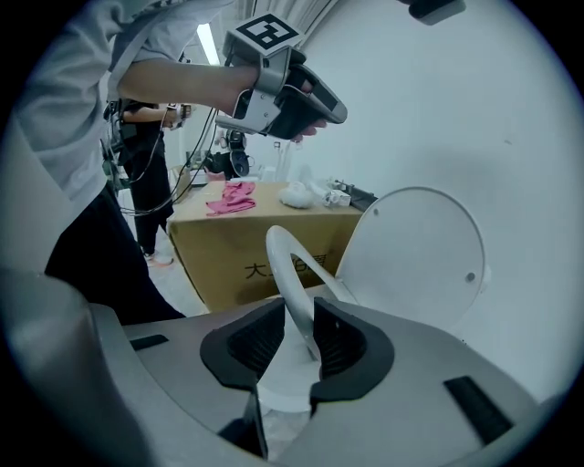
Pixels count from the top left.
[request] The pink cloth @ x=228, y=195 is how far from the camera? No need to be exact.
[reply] Roughly 52 cm from the viewpoint.
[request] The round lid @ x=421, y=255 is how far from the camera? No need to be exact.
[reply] Roughly 25 cm from the viewpoint.
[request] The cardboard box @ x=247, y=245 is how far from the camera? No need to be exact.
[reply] Roughly 44 cm from the viewpoint.
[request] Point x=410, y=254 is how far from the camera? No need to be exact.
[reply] Roughly 27 cm from the viewpoint.
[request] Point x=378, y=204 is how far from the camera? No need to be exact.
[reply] Roughly 36 cm from the viewpoint.
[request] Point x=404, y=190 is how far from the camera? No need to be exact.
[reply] Roughly 28 cm from the viewpoint.
